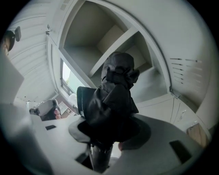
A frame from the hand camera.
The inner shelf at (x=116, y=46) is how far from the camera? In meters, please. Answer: 0.139 meters, roughly.
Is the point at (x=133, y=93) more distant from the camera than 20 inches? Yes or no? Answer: no
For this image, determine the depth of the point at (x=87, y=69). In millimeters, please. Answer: 271 millimeters from the camera.
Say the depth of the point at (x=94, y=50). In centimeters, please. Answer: It's 38.9 centimeters away.
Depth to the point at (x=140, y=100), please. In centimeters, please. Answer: It's about 16.7 centimeters away.
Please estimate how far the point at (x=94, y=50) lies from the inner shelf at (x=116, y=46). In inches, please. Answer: I get 13.7 inches.
